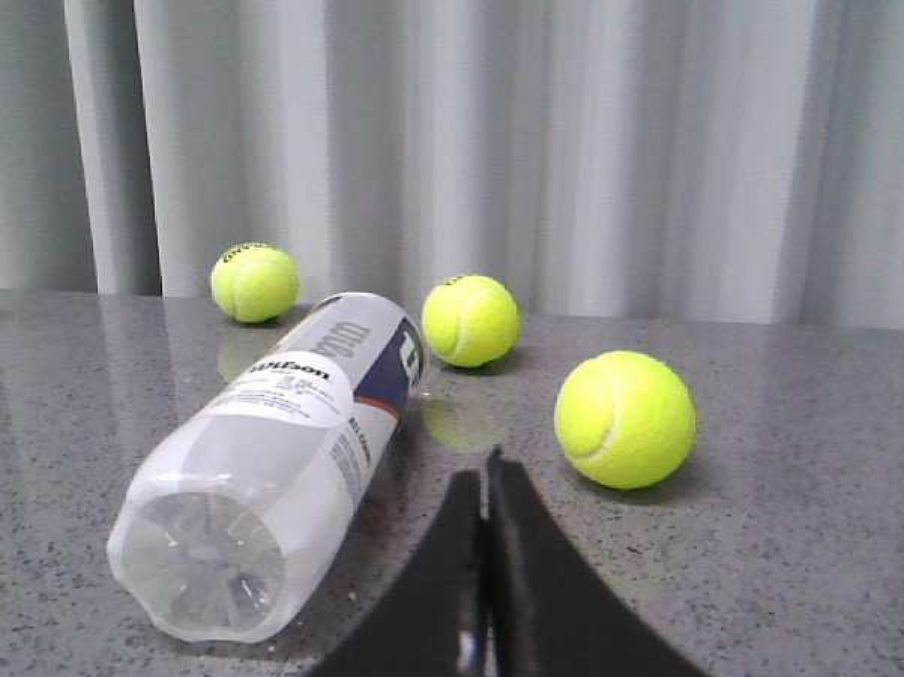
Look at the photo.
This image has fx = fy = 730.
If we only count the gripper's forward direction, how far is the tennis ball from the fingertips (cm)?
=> 36.1 cm.
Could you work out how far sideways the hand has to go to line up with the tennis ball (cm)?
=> 0.6 cm left.
